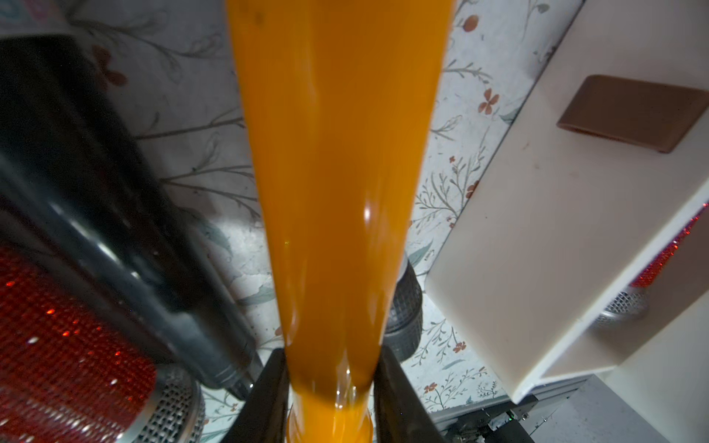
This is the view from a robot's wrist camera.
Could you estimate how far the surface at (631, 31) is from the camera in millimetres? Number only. 102
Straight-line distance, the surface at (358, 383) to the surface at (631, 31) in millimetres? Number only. 167
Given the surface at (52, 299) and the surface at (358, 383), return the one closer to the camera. surface at (358, 383)
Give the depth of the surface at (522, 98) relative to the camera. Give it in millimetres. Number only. 135
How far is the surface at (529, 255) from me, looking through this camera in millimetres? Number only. 125
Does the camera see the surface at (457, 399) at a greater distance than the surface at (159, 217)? yes
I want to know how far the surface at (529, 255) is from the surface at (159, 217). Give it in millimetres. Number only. 165
